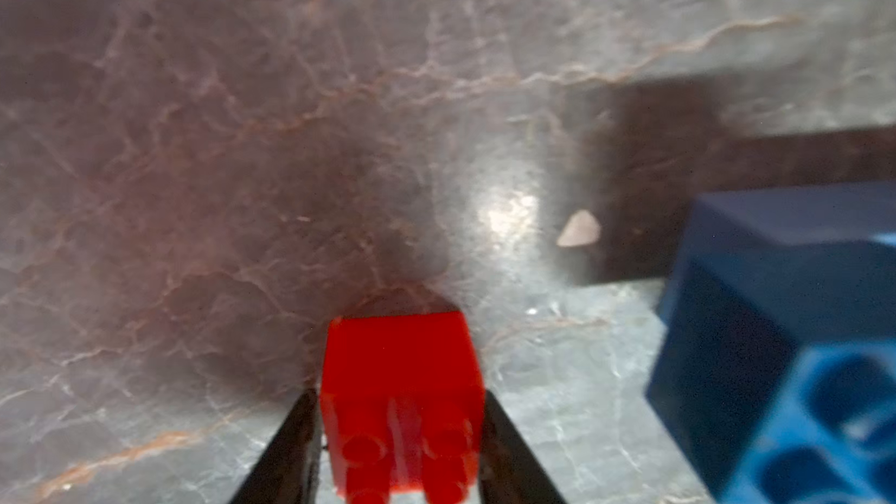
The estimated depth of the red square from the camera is 7 centimeters.
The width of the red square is 3 centimeters.
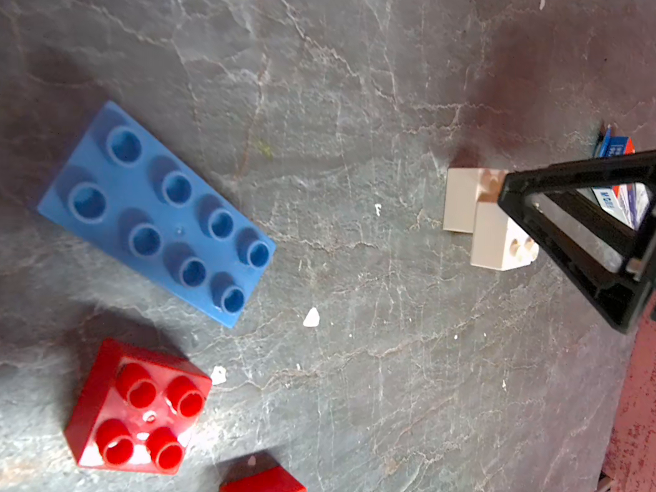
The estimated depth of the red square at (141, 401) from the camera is 12 centimeters.
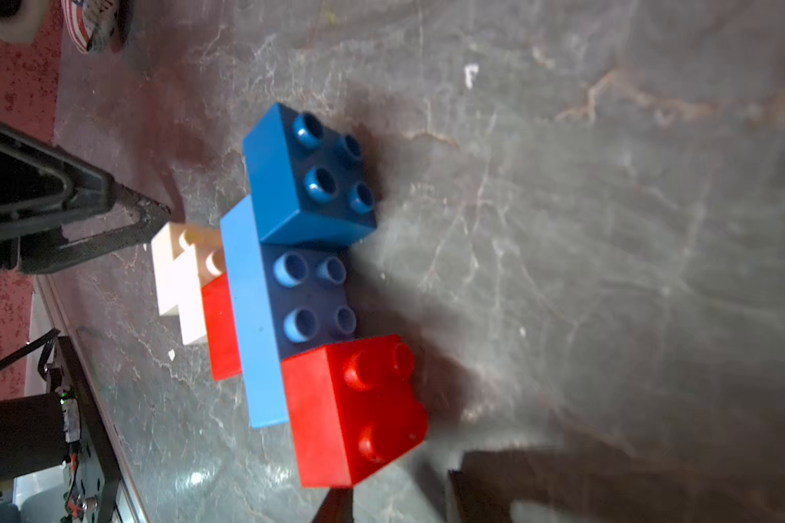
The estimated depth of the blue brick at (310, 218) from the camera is 9 centimeters.
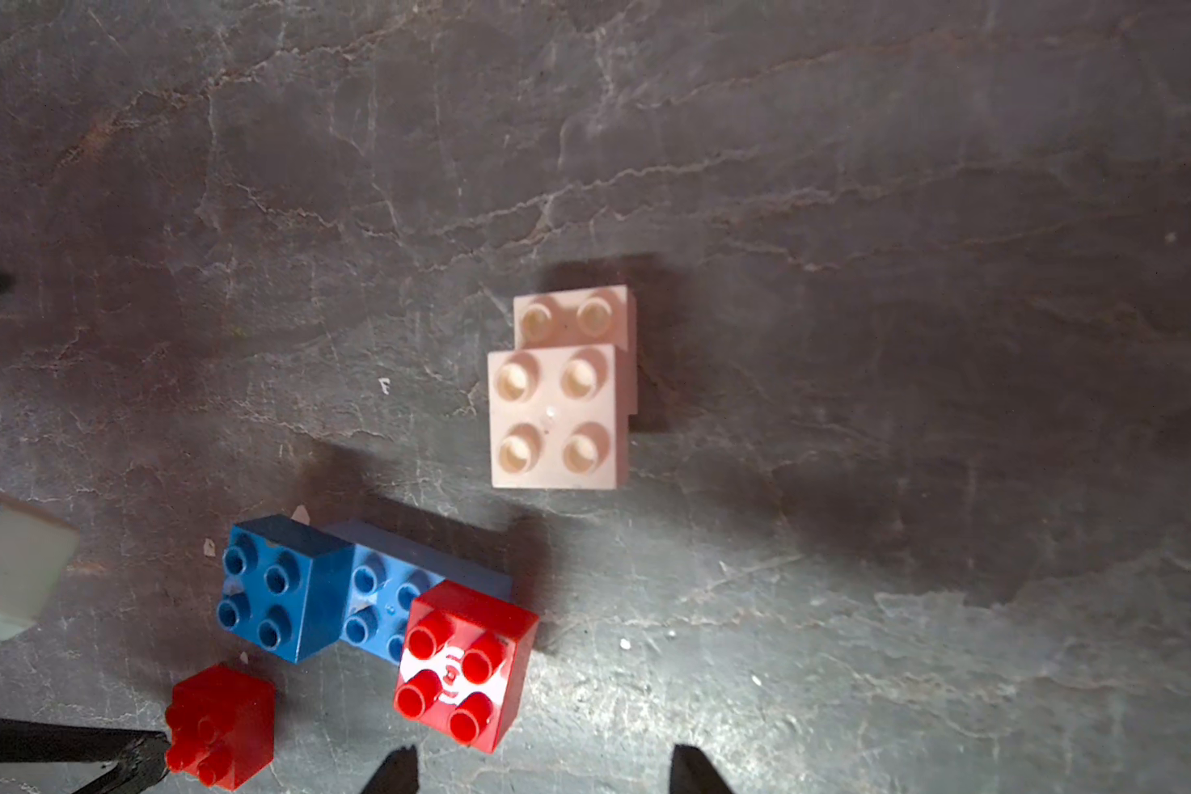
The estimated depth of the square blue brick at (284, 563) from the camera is 16 centimeters.
